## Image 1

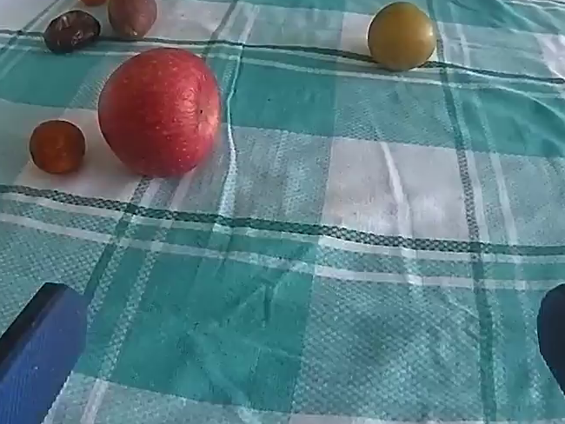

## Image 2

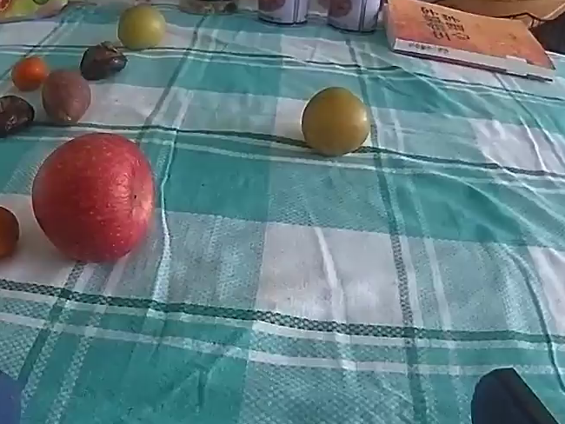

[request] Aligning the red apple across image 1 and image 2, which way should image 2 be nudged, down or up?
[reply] up
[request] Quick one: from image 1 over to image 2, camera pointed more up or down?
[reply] up
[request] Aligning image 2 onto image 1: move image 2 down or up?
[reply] up
